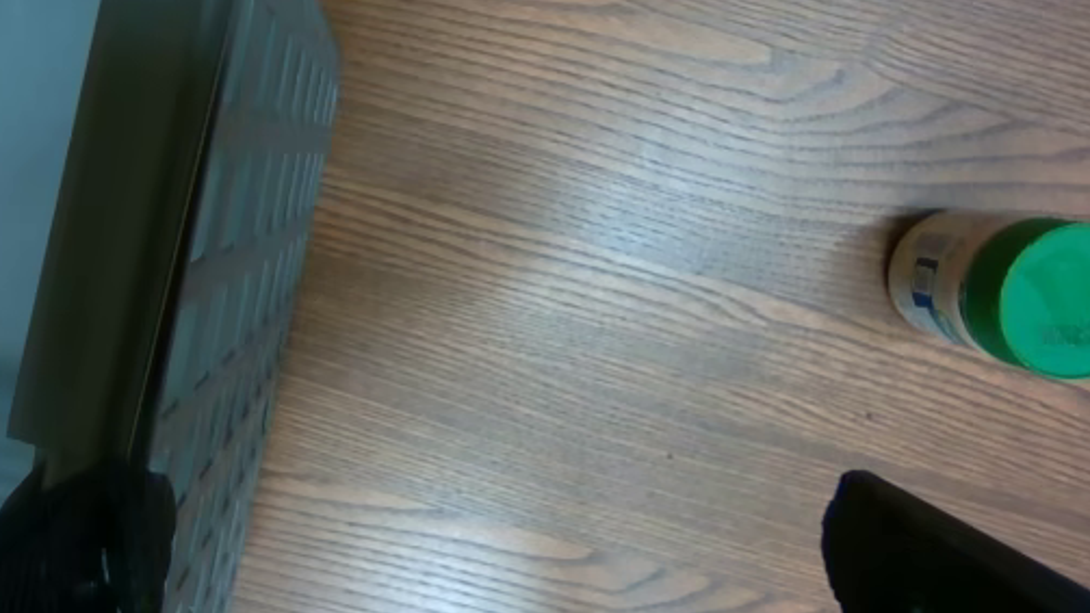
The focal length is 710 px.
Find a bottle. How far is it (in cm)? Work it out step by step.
Location: (1030, 289)
Edge pixels: (1012, 365), (1033, 217)
Span in pixels = √((1033 − 1012)² + (365 − 217)²) = 149 px
Real span ≈ 6.3 cm
Depth = focal length × real span / span in pixels = 710 × 6.3 / 149 = 30.0 cm
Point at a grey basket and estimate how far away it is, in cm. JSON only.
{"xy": [163, 180], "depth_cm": 10.0}
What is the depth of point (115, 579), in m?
0.087
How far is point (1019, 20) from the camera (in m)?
0.358
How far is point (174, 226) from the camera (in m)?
0.103
